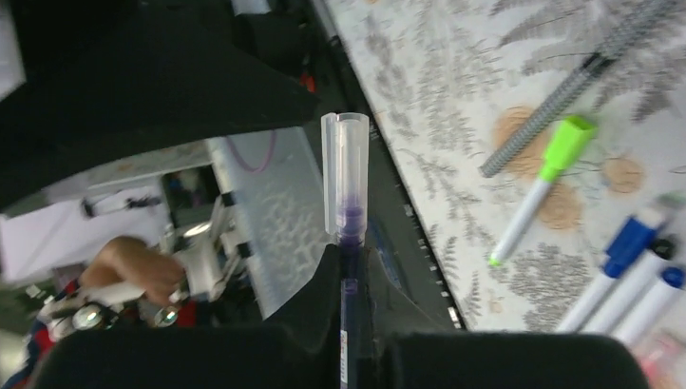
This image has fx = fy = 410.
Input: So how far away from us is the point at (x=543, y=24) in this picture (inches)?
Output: about 8.1 inches
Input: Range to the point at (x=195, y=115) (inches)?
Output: about 5.3 inches
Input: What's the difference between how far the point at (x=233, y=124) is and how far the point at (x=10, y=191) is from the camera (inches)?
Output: about 1.1 inches
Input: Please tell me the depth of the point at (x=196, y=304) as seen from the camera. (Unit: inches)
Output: about 41.8 inches
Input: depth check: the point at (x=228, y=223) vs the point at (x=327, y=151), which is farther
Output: the point at (x=228, y=223)
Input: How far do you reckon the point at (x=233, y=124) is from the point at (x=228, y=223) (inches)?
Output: about 30.7 inches
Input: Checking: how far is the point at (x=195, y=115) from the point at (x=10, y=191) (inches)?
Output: about 2.1 inches
